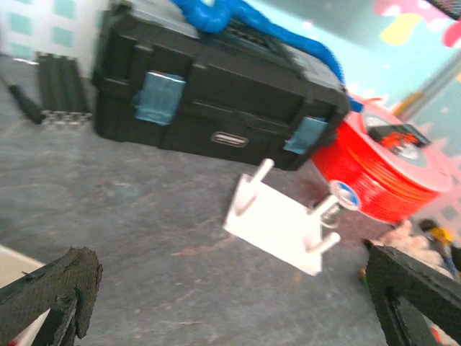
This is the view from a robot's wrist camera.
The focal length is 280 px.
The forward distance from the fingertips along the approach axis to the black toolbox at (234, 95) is 34.3 cm.
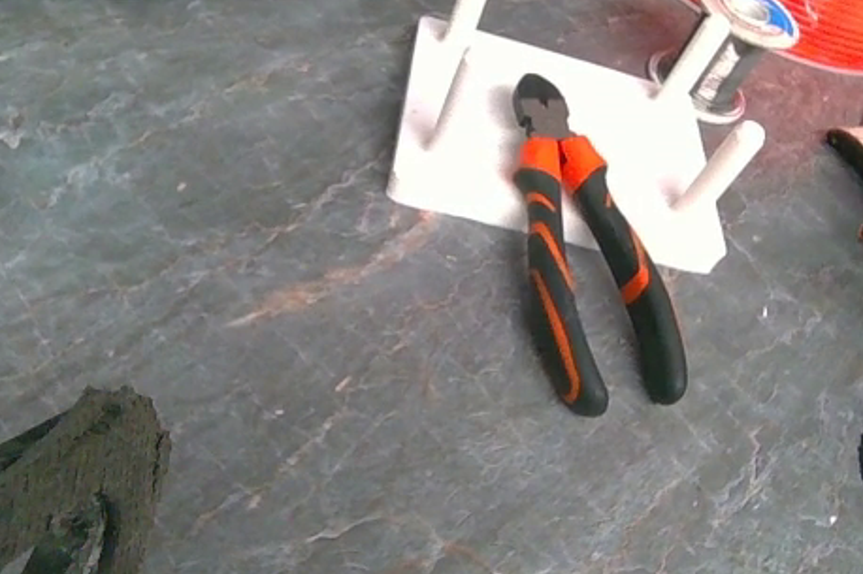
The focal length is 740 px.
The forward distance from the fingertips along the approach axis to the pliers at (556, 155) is 23.5 cm.
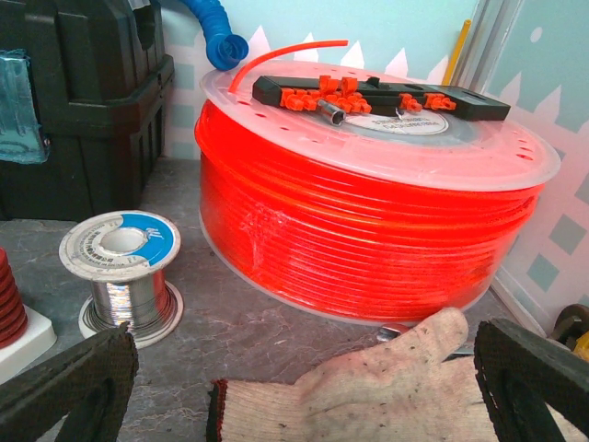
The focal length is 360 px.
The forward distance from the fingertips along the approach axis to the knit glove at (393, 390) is 7.4 cm.
